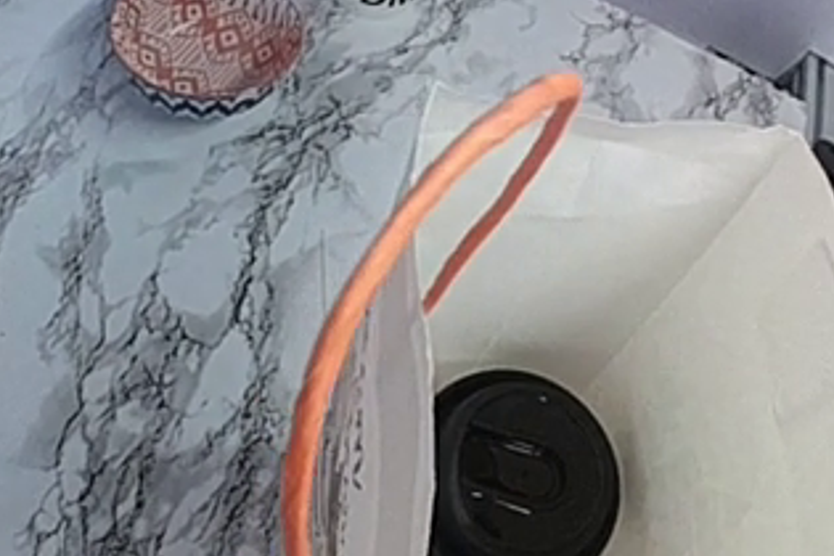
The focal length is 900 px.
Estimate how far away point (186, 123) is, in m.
0.556
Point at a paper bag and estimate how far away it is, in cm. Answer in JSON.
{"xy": [671, 274], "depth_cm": 29.0}
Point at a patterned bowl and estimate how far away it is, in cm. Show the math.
Position in the image: (205, 41)
Endpoints: (112, 42), (303, 42)
Size in the image = 303 − 112 = 191 px
Physical size ≈ 11.8 cm
Distance = focal length × physical size / size in the image = 900 × 11.8 / 191 = 55.6 cm
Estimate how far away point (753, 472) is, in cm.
23.9
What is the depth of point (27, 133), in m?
0.535
